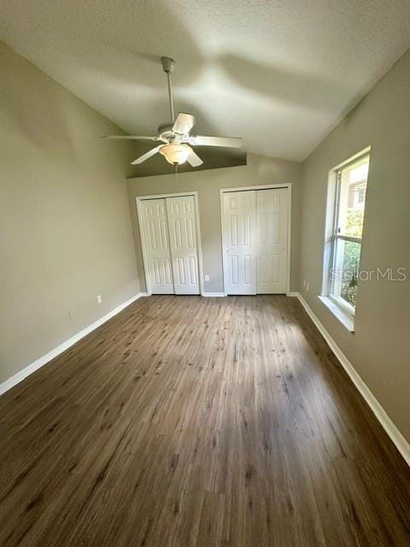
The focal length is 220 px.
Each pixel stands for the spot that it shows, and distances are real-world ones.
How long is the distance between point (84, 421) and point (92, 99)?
12.2 ft

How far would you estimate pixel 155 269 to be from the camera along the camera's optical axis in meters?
4.48

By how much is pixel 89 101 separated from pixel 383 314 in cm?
415

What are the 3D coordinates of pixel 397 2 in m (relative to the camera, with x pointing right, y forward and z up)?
(0.85, 0.98, 1.19)

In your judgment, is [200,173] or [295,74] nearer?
[295,74]

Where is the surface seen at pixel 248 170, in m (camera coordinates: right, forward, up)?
(0.75, 3.79, 1.75)

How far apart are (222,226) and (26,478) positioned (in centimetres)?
368

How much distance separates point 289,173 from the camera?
3691mm

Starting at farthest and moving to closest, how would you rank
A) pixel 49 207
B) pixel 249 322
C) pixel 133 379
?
pixel 249 322
pixel 49 207
pixel 133 379

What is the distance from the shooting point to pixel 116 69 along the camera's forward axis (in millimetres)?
2199

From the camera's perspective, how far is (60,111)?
2727 mm

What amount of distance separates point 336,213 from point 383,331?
1.47 meters

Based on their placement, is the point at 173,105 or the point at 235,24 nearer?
the point at 235,24

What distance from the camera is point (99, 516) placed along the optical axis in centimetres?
111

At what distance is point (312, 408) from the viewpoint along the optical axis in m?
1.68

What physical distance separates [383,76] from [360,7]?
0.59 m

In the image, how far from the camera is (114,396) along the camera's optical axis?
1.92m

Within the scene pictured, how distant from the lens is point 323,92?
1721mm

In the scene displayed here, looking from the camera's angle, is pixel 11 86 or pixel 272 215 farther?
pixel 272 215

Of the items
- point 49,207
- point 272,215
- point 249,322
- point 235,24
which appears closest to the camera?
point 235,24

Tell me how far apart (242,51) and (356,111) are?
1.04 meters

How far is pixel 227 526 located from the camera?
1.04m

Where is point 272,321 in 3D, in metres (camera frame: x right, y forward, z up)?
(0.94, 3.12, -0.67)
